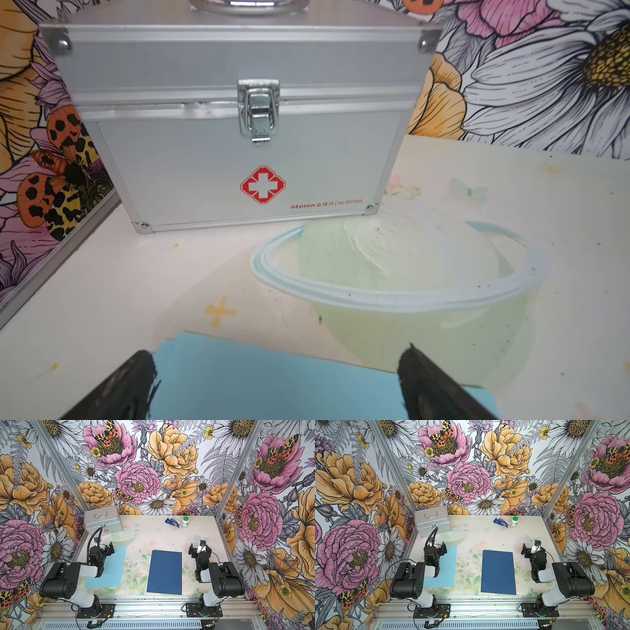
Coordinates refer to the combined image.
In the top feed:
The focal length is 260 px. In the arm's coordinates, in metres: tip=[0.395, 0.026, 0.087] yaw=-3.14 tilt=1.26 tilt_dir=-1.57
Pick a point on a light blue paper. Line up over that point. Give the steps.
Light blue paper: at (270, 396)
Where the gripper would land: (278, 414)
Error right in the picture ≈ -0.004 m
Error up in the picture ≈ 0.009 m
Picture right, in the arm's axes = (cos(yaw), sin(yaw)) = (cos(-3.14), sin(-3.14)) = (-1.000, -0.002)
Picture up, in the arm's axes = (-sin(yaw), cos(yaw)) = (0.002, -1.000)
Move = error right * picture right + error up * picture up = -0.004 * (-1.000, -0.002) + 0.009 * (0.002, -1.000) = (0.004, -0.009) m
Target = tip + move = (0.395, 0.026) + (0.004, -0.009) = (0.399, 0.017) m
Length of the move = sqrt(0.004^2 + (-0.009)^2) = 0.010 m
Lined up to begin with (within 0.02 m)? 0.010 < 0.02, so yes
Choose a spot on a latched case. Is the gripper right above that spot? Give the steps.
Latched case: at (239, 166)
Where the gripper would land: (278, 414)
Error right in the picture ≈ -0.033 m
Error up in the picture ≈ 0.144 m
Picture right, in the arm's axes = (cos(yaw), sin(yaw)) = (cos(-3.14), sin(-3.14)) = (-1.000, -0.002)
Picture up, in the arm's axes = (-sin(yaw), cos(yaw)) = (0.002, -1.000)
Move = error right * picture right + error up * picture up = -0.033 * (-1.000, -0.002) + 0.144 * (0.002, -1.000) = (0.033, -0.144) m
Target = tip + move = (0.395, 0.026) + (0.033, -0.144) = (0.428, -0.118) m
Length of the move = sqrt(0.033^2 + (-0.144)^2) = 0.148 m
Lined up (within 0.02 m)? 0.148 >= 0.02, so no
